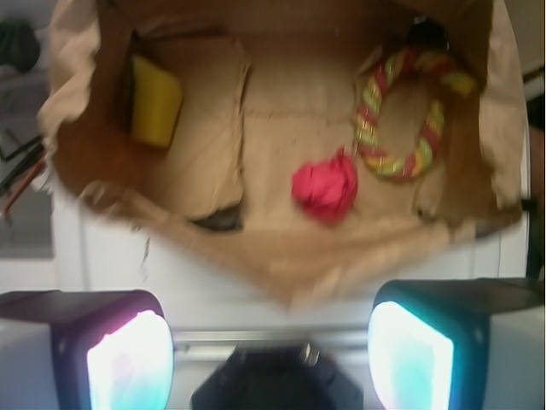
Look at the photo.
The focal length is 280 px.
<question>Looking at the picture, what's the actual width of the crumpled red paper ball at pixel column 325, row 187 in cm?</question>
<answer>Around 4.9 cm, I'd say.</answer>
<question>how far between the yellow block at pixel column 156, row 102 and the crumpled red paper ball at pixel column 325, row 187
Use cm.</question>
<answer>Close to 15.0 cm.</answer>
